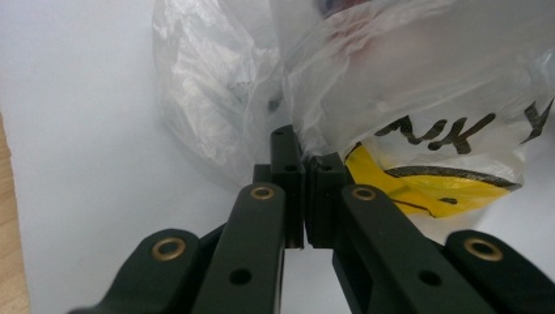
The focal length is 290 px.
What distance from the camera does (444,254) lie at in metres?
0.061

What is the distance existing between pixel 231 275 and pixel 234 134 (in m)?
0.129

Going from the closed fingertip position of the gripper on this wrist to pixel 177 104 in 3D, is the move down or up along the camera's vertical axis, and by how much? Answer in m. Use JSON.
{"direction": "up", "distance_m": 0.029}

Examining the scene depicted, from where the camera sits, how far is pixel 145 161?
0.167 m

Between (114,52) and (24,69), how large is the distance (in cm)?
5.3

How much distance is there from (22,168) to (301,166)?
15.4 centimetres

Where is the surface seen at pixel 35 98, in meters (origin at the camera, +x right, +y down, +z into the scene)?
(-0.145, -0.035, 0.169)

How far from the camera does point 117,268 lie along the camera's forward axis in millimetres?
140

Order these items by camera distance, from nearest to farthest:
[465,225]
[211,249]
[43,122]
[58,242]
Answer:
[211,249]
[58,242]
[43,122]
[465,225]

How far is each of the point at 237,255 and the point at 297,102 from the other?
0.218 ft

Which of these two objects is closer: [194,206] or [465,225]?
[194,206]

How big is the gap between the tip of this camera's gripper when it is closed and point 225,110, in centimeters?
8.3

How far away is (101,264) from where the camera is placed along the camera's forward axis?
0.139 meters

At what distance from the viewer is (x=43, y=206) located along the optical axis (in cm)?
14.2

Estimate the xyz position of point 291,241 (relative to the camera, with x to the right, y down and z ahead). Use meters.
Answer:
(0.004, 0.026, 0.089)

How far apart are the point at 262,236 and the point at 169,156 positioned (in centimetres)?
12.8

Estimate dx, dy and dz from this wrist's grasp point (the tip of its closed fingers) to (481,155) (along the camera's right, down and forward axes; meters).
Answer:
(0.084, 0.004, 0.016)

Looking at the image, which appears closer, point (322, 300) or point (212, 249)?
point (212, 249)

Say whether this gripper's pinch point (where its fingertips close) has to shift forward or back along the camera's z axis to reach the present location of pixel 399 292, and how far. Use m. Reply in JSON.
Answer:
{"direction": "back", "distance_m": 0.060}

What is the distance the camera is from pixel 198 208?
0.534 ft

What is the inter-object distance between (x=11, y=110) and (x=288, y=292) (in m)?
0.187

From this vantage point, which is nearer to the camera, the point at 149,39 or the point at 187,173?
the point at 187,173

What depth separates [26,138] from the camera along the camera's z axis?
0.514 feet

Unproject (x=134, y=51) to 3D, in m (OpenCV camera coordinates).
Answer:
(-0.105, -0.078, 0.207)

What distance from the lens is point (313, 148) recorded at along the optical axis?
0.103 m

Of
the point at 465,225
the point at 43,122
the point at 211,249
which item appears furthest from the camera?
the point at 465,225

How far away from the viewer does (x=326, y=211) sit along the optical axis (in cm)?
8.6
